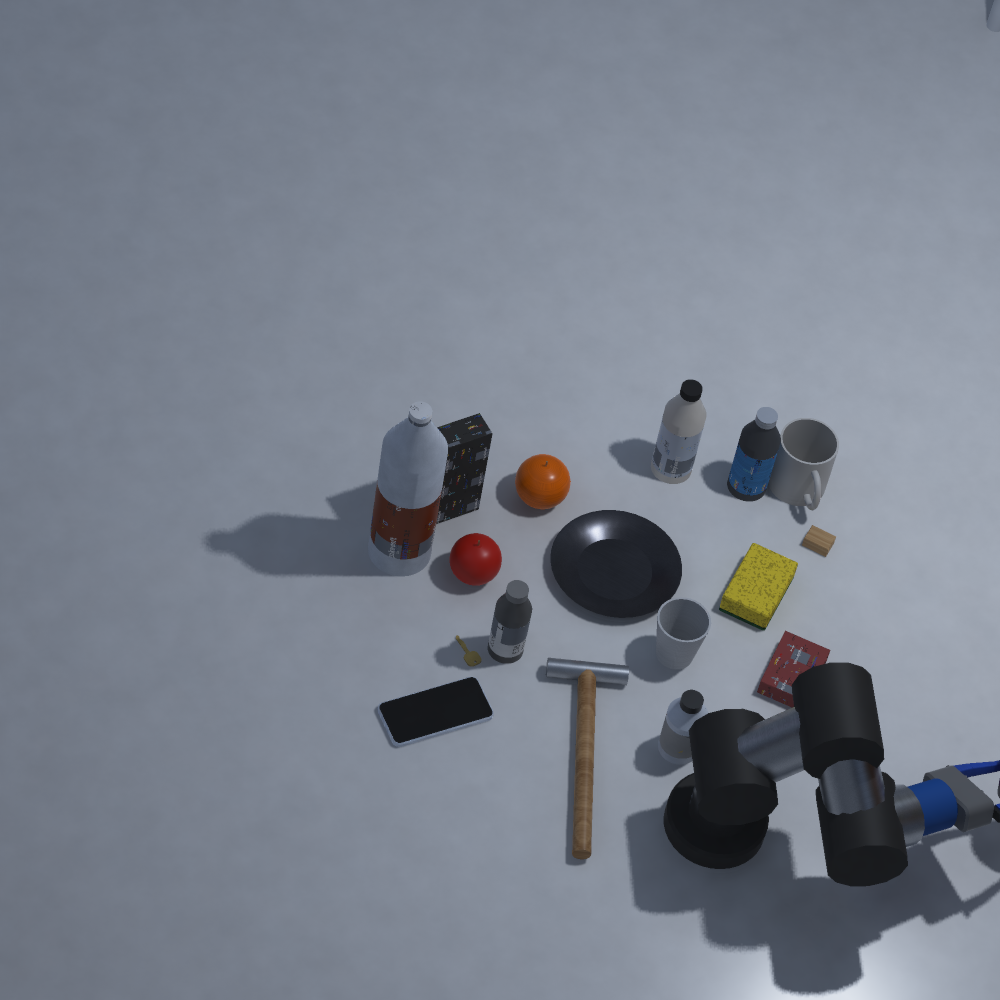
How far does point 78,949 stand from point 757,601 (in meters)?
1.056

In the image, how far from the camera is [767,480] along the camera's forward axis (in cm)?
438.2

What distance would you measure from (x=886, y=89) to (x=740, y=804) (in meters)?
1.495

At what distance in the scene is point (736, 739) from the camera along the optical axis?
3919 millimetres

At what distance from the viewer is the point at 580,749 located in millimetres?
4089

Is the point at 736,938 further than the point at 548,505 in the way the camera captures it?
No

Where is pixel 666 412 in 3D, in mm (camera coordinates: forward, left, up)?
(4317, -233, 122)

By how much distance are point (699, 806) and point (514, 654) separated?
0.390m

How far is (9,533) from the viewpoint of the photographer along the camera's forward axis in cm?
422.2

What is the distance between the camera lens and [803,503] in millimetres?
4406

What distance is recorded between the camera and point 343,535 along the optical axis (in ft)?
14.060

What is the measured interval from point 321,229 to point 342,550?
1.950ft

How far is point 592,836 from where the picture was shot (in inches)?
158.94

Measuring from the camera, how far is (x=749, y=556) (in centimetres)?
430.1

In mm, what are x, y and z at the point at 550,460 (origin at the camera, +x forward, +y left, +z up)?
(4318, -71, 55)

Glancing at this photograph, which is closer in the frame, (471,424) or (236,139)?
(471,424)

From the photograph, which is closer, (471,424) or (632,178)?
(471,424)

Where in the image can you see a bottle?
(510, 623)
